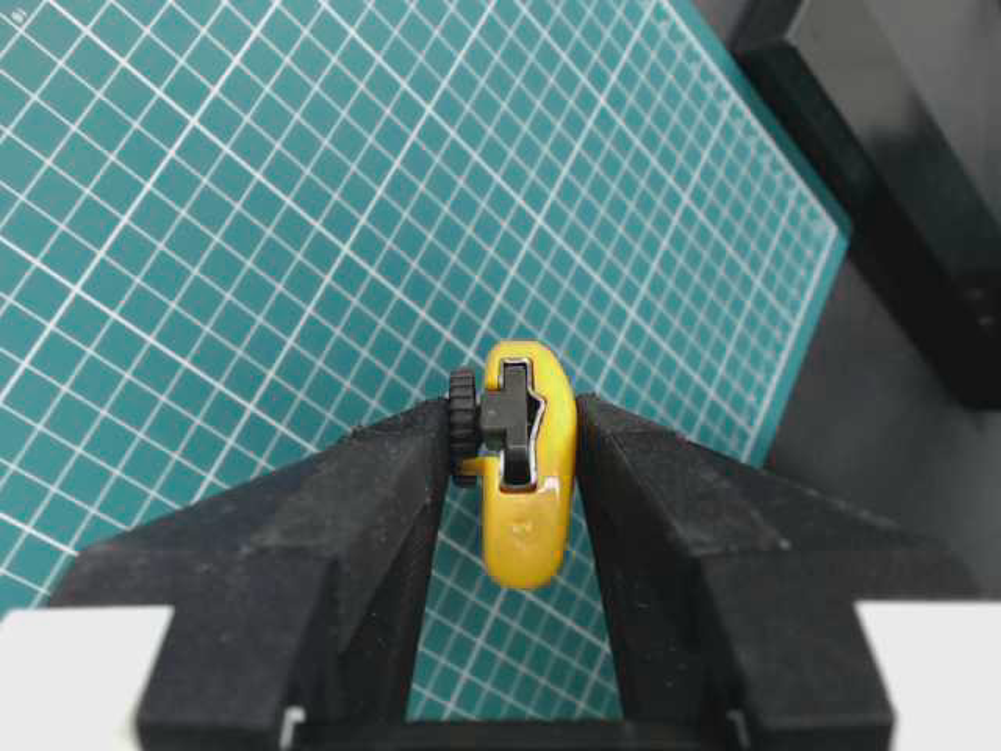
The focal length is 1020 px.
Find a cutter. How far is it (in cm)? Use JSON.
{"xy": [524, 501], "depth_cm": 13.7}
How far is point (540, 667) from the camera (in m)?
0.308
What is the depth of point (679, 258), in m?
0.345
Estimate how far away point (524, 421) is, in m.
0.137
